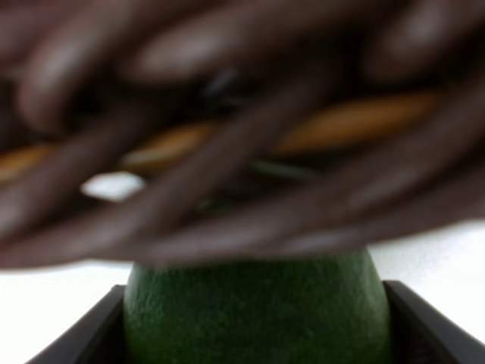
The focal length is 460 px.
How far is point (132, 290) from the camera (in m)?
0.095
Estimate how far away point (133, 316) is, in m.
0.092
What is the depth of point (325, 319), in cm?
8.6
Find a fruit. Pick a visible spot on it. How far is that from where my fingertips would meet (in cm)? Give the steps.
Where the fingertips would meet: at (258, 297), depth: about 12.4 cm
Fruit: at (258, 307), depth: about 8.5 cm
Forward = object depth - fingertip depth = 8.5 - 12.4 = -3.9 cm
Right of the fingertips: about -0.1 cm
Down from the fingertips: about -0.8 cm
Total distance = sqrt(forward^2 + right^2 + down^2) = sqrt((-3.9)^2 + (-0.1)^2 + (-0.8)^2) = 4.0 cm
